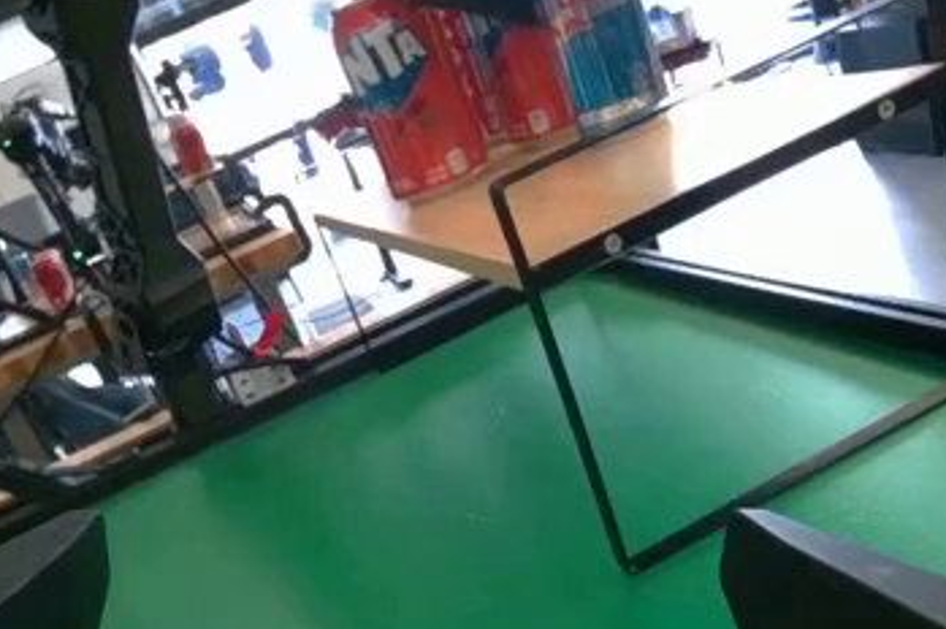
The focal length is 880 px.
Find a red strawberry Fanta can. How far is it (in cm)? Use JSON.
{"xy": [426, 131], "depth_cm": 53.8}
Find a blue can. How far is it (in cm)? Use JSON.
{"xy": [594, 14], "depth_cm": 46.8}
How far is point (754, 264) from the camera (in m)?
0.613
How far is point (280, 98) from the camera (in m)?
3.636
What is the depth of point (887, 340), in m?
0.487
